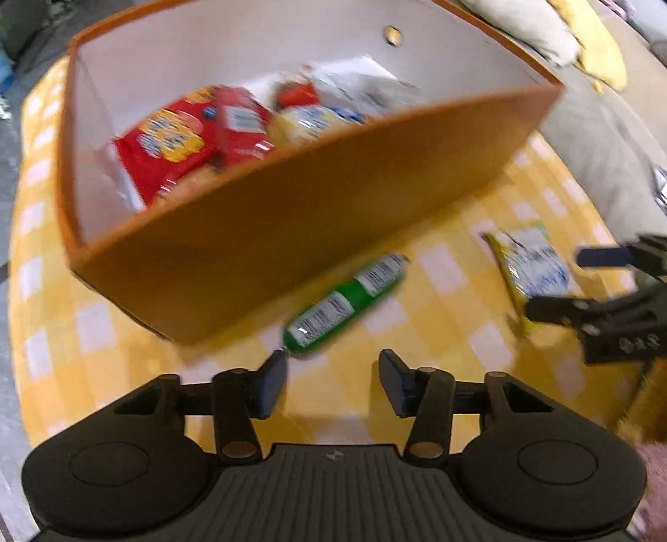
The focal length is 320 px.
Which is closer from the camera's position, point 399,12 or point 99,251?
point 99,251

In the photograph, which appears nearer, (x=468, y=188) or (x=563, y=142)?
(x=468, y=188)

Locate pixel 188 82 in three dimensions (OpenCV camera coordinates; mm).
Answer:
(-129, -171, 228)

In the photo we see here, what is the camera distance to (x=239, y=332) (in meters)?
0.18

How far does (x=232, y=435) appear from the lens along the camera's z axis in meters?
0.06

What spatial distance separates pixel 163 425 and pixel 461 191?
0.23 m

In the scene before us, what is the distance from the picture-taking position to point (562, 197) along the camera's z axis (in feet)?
0.89

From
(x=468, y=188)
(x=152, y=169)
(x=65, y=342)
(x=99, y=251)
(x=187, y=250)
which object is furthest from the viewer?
(x=468, y=188)

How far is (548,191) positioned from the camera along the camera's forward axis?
0.883 feet

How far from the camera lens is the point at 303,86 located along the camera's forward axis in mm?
216

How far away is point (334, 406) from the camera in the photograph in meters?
0.17

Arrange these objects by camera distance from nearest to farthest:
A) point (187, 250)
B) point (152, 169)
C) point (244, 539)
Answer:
point (244, 539)
point (187, 250)
point (152, 169)

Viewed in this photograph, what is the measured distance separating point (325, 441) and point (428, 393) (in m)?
0.10

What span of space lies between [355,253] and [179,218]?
13.4cm

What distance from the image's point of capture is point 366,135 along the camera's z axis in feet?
0.33

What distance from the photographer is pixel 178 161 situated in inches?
7.54

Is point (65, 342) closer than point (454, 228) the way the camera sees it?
Yes

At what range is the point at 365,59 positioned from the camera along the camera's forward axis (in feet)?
1.03

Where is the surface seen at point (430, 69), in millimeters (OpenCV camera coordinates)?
(97, -203, 262)

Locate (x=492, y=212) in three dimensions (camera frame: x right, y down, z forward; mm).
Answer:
(134, -50, 242)

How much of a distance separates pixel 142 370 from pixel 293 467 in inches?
5.83

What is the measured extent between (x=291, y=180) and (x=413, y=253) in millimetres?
135

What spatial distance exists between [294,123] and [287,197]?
8.3cm
